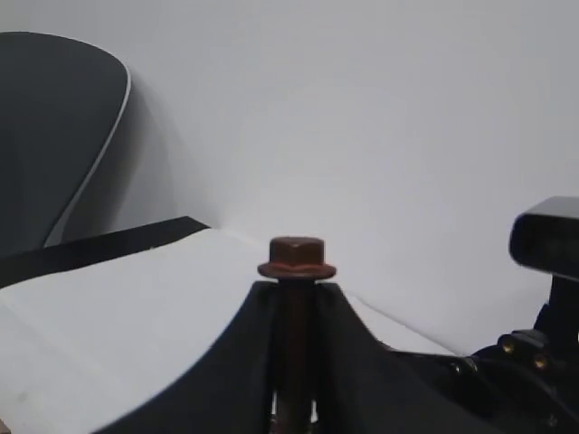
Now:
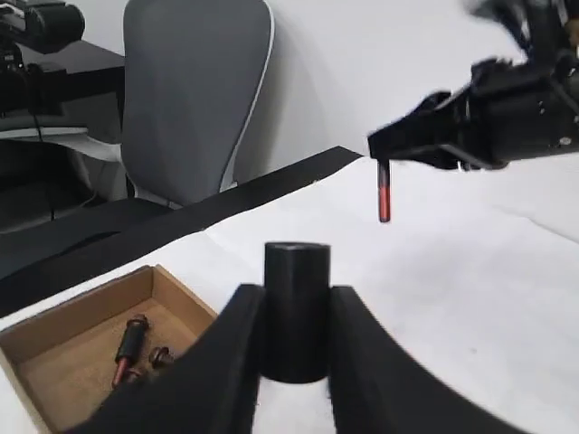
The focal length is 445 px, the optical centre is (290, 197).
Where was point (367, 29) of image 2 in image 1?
[221, 105]
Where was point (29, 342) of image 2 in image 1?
out of view
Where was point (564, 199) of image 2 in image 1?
[386, 278]
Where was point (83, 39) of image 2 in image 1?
out of view
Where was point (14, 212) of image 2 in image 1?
out of view
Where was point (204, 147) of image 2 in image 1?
[30, 205]
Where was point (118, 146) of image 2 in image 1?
out of view
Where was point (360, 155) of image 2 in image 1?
[207, 227]
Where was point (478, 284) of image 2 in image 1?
hidden
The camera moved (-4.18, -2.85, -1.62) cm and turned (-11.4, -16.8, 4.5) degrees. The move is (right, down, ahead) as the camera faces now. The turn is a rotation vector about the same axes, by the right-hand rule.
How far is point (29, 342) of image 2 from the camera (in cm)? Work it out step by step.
Same point in image 1: out of view, so can't triangulate
Estimated depth ~ 39.0 cm
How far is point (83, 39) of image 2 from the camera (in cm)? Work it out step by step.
Same point in image 1: out of view, so can't triangulate
Estimated depth ~ 150.2 cm
